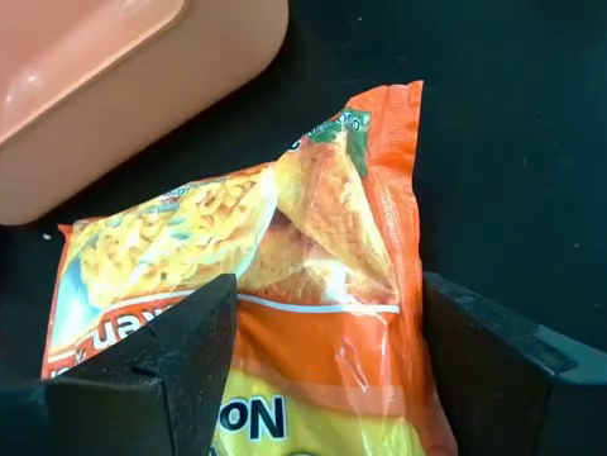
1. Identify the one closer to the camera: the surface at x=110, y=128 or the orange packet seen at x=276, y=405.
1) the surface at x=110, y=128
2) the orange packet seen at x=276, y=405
2
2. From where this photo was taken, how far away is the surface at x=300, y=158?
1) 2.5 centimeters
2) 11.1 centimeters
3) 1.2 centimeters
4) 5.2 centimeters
2
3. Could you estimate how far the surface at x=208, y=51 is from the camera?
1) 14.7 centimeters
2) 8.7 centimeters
1
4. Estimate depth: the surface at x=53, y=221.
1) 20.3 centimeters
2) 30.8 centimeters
1
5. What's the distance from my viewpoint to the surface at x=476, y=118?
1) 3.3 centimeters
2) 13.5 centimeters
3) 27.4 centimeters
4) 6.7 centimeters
2
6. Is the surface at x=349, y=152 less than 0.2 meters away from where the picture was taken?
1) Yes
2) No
1
